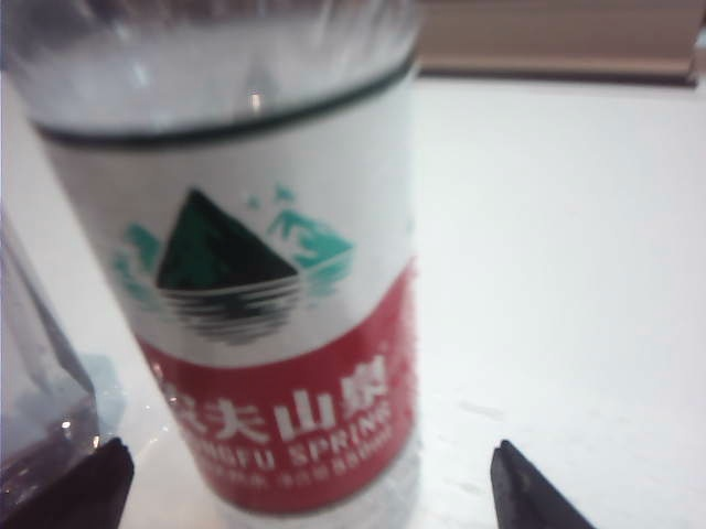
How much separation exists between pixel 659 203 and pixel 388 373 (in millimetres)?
239

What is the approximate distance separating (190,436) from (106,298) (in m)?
0.176

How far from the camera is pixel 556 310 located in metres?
0.214

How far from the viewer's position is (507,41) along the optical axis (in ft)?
1.710

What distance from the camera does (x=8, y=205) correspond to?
1.183 ft

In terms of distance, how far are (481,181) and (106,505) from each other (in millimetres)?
275

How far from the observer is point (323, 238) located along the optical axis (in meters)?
0.077

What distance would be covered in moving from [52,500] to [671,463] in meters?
0.163

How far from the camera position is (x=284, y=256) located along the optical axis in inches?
2.94

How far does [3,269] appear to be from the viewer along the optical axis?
289 mm

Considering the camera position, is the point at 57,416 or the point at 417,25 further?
the point at 417,25

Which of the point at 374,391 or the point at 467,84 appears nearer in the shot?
the point at 374,391

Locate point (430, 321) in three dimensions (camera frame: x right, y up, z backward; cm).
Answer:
(3.1, -2.5, -21.6)

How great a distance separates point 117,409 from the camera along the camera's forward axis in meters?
0.193

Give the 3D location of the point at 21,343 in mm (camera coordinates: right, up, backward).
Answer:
(-156, -37, -233)

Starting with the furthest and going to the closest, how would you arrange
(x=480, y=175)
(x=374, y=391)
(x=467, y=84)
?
(x=467, y=84), (x=480, y=175), (x=374, y=391)

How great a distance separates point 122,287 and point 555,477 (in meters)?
0.136

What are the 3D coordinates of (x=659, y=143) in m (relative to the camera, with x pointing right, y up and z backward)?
(0.200, 0.079, -0.336)

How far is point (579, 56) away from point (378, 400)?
50.6 centimetres

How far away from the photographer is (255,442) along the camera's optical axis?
9.9 centimetres

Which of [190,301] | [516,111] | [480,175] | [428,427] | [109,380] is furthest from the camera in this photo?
[516,111]

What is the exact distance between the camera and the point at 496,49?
0.529m
